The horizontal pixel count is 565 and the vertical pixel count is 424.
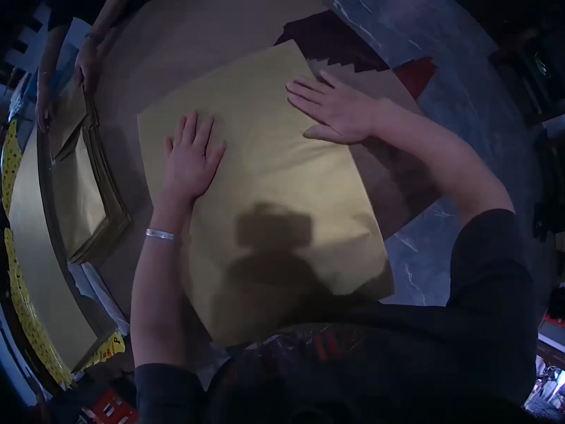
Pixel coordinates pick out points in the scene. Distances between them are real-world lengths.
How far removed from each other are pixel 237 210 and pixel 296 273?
140 millimetres

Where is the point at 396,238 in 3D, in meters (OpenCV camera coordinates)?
(0.486, 0.114, 0.836)

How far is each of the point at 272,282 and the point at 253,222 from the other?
106 millimetres

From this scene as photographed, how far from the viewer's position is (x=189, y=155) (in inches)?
12.26

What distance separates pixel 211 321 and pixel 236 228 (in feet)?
0.605

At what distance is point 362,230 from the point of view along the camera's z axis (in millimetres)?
325

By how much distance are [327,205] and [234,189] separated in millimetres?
149

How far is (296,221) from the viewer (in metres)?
0.335

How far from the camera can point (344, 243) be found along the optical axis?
33.1cm

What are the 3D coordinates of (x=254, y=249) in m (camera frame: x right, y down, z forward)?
(-0.046, 0.060, 0.344)

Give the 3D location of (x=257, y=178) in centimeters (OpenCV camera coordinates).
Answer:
(-3.9, -5.3, 33.7)

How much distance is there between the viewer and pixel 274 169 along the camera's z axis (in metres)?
0.333

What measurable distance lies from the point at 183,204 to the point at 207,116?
15.5 cm

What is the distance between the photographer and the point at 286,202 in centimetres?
33.4

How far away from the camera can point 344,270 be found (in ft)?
1.107

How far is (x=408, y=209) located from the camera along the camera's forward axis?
1.057 ft

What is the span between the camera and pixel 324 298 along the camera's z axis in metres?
0.350

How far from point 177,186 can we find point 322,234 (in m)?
0.236
